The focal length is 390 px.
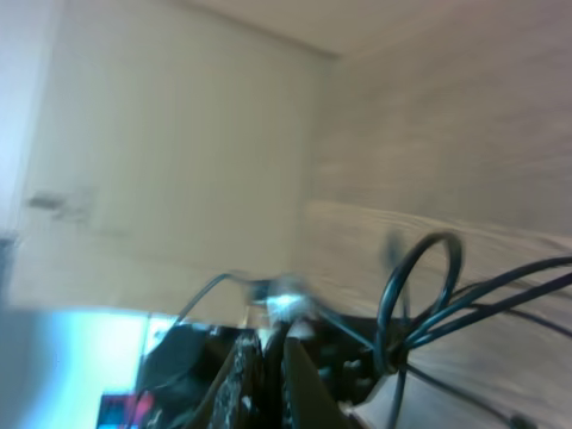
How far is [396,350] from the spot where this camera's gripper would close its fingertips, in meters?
0.271

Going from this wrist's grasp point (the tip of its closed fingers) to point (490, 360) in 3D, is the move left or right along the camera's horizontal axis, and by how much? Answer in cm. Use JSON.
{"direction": "right", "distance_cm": 23.5}

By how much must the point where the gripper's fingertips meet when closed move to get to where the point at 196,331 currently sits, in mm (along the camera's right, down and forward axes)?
(-73, 64, 229)

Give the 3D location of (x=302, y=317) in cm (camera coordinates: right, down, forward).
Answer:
(1.3, 8.7, 32.6)

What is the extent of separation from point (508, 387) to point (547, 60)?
14.47 inches

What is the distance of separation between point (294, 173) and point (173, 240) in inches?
14.20

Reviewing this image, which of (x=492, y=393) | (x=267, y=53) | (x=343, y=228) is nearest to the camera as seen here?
(x=492, y=393)

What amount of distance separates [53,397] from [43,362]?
0.715 ft

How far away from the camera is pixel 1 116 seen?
789mm

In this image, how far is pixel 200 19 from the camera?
3.004ft

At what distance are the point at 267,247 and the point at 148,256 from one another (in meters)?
0.301

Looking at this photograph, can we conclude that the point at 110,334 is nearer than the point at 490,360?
No

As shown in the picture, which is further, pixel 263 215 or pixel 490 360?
pixel 263 215

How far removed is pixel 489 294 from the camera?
458 millimetres

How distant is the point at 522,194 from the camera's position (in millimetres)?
441

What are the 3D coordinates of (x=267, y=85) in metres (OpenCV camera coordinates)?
(-0.048, -0.334, 0.996)

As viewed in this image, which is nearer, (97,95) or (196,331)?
(196,331)

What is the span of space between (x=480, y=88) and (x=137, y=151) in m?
0.708

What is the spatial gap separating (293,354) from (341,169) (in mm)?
811

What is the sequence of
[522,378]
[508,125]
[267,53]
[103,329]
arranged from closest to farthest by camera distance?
[522,378] < [508,125] < [267,53] < [103,329]

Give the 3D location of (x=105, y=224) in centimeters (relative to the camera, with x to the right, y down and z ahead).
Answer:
(-41.3, 2.3, 87.3)

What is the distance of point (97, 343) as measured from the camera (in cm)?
227.2

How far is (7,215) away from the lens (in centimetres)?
80.5

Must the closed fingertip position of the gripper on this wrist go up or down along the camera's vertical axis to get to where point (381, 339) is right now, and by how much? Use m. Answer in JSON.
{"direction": "down", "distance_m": 0.072}

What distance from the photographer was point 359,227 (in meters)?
0.757

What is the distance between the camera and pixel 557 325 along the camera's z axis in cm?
38.1

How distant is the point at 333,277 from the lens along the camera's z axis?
0.818m
